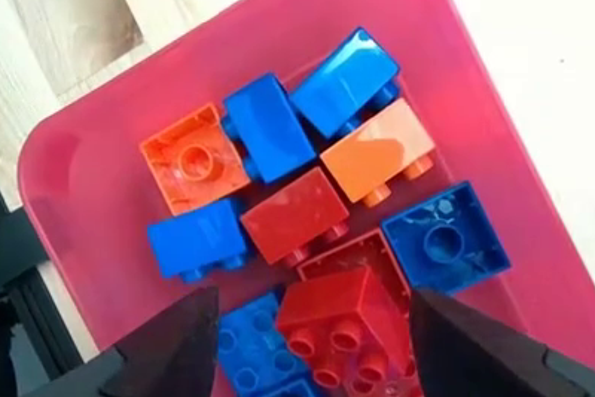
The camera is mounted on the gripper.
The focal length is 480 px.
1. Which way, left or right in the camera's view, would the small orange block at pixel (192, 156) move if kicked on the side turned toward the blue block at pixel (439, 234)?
left
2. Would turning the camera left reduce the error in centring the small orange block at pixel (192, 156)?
yes
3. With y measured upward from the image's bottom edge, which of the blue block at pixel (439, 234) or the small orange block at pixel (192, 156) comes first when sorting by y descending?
the small orange block
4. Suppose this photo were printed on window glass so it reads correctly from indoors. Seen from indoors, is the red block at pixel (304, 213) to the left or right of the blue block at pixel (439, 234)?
left
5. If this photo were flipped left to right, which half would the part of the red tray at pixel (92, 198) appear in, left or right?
right
